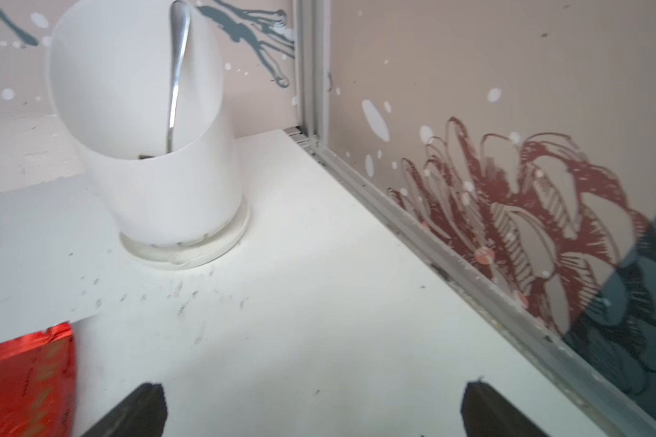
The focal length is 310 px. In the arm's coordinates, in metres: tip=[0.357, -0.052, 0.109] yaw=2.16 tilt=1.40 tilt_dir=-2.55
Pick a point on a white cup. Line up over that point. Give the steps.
White cup: pixel (174, 195)
Where the gripper would land: below the image
Gap right in the image ~ -0.099 m
Gap up in the image ~ 0.145 m
Image right, in the arm's axes = (cos(yaw), sin(yaw)) = (cos(2.16), sin(2.16)) = (-0.556, 0.831)
Image up, in the arm's axes = (-sin(yaw), cos(yaw)) = (-0.831, -0.556)
Move = gap right * image right + gap up * image up = -0.099 * (-0.556, 0.831) + 0.145 * (-0.831, -0.556) = (-0.065, -0.163) m
Goal = tip + move = (0.357, -0.052) + (-0.065, -0.163) = (0.292, -0.215) m
Distance to move = sqrt((-0.065)**2 + (-0.163)**2) = 0.175 m
Lined up to begin with (within 0.02 m)? 0.175 >= 0.02, so no
